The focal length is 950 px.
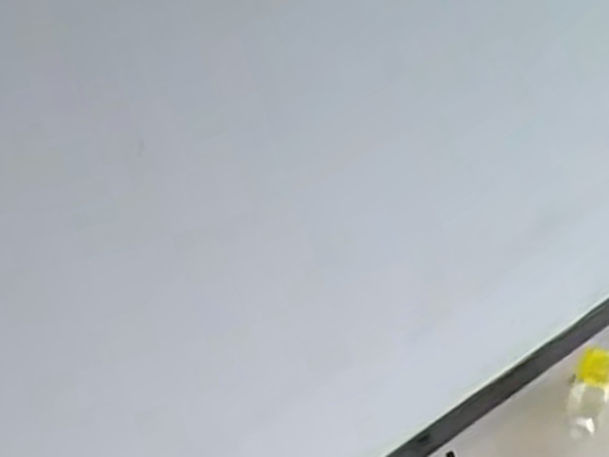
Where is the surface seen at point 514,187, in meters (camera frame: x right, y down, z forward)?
(0.255, -0.049, 1.144)

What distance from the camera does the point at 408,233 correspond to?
1044 mm

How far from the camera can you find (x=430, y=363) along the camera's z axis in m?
1.158

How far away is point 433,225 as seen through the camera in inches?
41.67

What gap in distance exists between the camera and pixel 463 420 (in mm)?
1237

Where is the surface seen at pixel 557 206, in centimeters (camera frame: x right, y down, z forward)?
(33.2, -2.9, 122.7)

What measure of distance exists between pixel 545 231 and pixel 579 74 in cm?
20.5

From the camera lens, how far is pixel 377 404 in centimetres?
115.5

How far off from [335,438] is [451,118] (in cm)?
42.3

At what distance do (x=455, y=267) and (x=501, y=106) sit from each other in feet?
0.636

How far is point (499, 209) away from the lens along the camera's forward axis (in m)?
1.134

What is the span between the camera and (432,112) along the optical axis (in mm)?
964

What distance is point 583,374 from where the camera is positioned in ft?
4.055

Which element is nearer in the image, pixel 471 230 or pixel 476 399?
pixel 471 230

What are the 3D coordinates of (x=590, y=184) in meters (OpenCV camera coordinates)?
(0.385, -0.059, 1.258)

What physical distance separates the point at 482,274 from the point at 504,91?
0.759ft

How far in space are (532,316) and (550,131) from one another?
0.848 feet

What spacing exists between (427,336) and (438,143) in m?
0.253

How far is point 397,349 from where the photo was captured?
1121 mm
